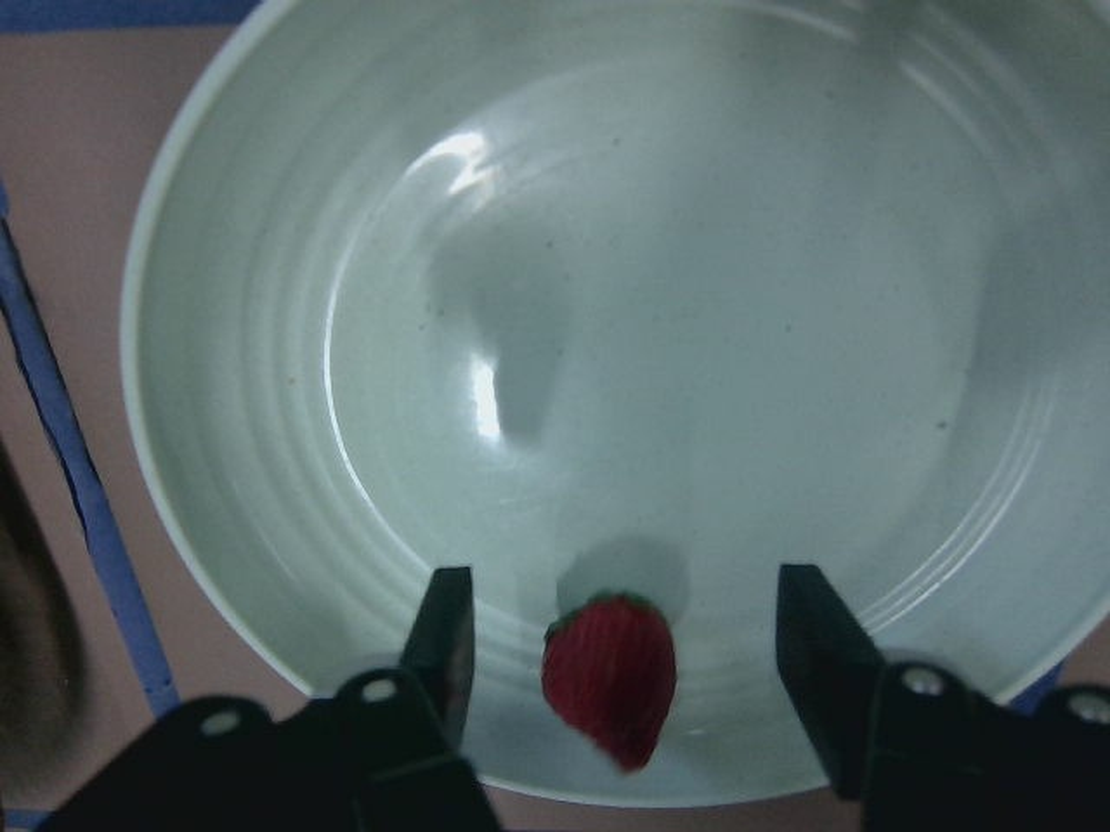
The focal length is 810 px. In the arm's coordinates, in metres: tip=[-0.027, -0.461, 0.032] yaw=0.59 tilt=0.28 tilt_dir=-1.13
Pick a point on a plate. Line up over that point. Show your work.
Plate: at (661, 299)
Going straight down, the gripper lands at: (626, 524)
Gap right in the picture ≈ 0.006 m
Gap up in the picture ≈ 0.055 m
Picture right, in the arm's axes = (cos(yaw), sin(yaw)) = (cos(0.59), sin(0.59)) = (0.831, 0.556)
Picture up, in the arm's axes = (-sin(yaw), cos(yaw)) = (-0.556, 0.831)
Move = gap right · picture right + gap up · picture up = 0.006 · (0.831, 0.556) + 0.055 · (-0.556, 0.831) = (-0.026, 0.049) m
New position = tip + move = (-0.027, -0.461) + (-0.026, 0.049) = (-0.053, -0.412) m
Length of the move = √((-0.026)² + 0.049²) = 0.055 m
Lined up already (within 0.02 m)? 0.055 ≥ 0.02, so no
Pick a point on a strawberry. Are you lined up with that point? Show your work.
Strawberry: at (611, 650)
Going straight down, the gripper lands at: (626, 524)
Gap right in the picture ≈ -0.003 m
Gap up in the picture ≈ -0.023 m
Picture right, in the arm's axes = (cos(yaw), sin(yaw)) = (cos(0.59), sin(0.59)) = (0.831, 0.556)
Picture up, in the arm's axes = (-sin(yaw), cos(yaw)) = (-0.556, 0.831)
Move = gap right · picture right + gap up · picture up = -0.003 · (0.831, 0.556) + (-0.023) · (-0.556, 0.831) = (0.010, -0.021) m
New position = tip + move = (-0.027, -0.461) + (0.010, -0.021) = (-0.017, -0.482) m
Length of the move = √(0.010² + (-0.021)²) = 0.023 m
Lined up (within 0.02 m)? 0.023 ≥ 0.02, so no
